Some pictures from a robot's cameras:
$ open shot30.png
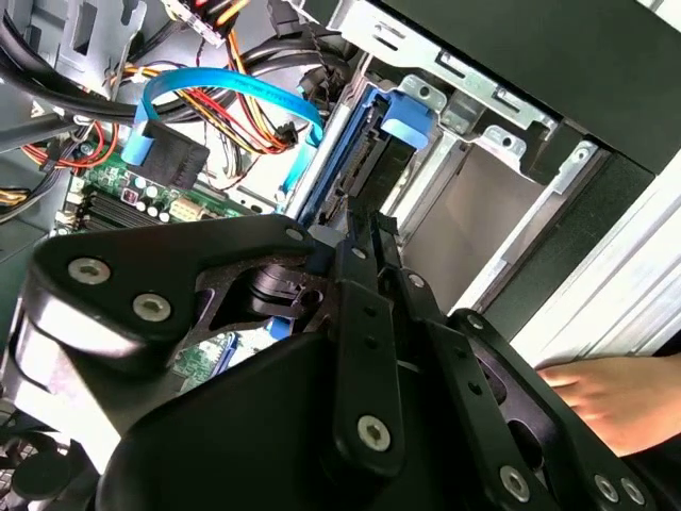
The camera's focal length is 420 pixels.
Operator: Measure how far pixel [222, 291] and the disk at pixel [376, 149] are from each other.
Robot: Roughly 8.8 centimetres.
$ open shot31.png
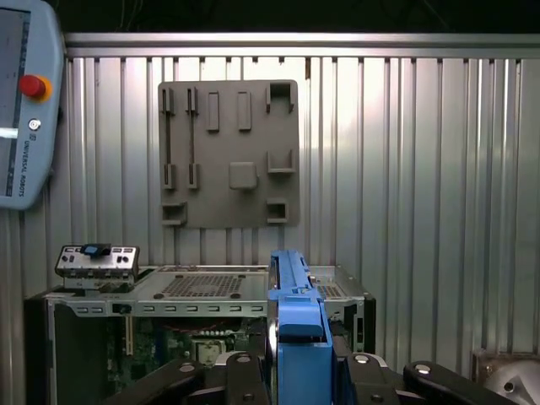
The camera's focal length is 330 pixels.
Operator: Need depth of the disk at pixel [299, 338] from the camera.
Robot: Roughly 13.2 centimetres.
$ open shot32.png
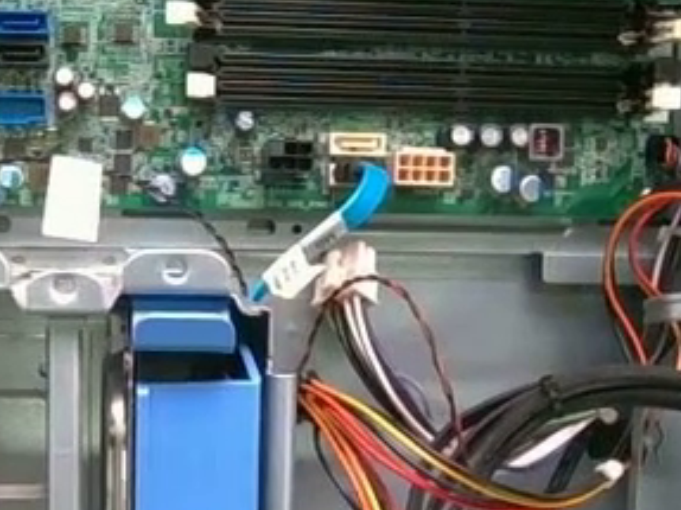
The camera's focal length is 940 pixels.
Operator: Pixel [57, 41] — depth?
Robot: Roughly 28.4 centimetres.
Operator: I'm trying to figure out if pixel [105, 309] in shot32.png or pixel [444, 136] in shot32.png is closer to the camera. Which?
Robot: Pixel [105, 309] in shot32.png.
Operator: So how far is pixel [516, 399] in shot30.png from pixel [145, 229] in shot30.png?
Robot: Roughly 9.4 centimetres.
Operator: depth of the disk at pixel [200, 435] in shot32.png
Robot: Roughly 15.5 centimetres.
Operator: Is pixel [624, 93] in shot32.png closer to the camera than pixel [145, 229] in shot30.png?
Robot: No.
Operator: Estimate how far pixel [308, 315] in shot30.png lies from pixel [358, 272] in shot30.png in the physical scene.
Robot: Roughly 1.9 centimetres.
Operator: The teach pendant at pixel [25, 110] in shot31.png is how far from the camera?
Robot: Roughly 46.2 centimetres.
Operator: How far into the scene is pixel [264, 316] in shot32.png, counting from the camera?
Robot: Roughly 16.6 centimetres.
